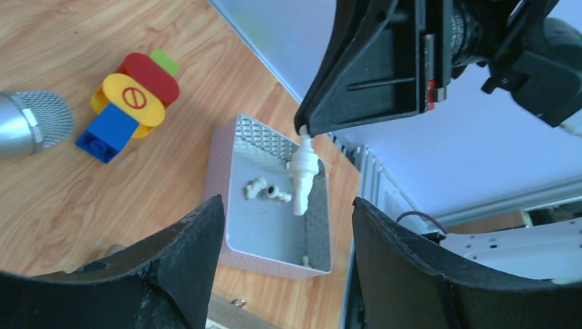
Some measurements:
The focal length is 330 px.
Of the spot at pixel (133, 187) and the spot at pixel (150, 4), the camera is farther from the spot at pixel (150, 4).
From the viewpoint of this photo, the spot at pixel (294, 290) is forty-four centimetres away.
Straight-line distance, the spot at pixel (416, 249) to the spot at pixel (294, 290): thirty-eight centimetres.
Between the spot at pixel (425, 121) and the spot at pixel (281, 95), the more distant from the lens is the spot at pixel (425, 121).
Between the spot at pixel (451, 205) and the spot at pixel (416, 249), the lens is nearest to the spot at pixel (416, 249).
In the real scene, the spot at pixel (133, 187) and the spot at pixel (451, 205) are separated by seventy-five centimetres, point to point.
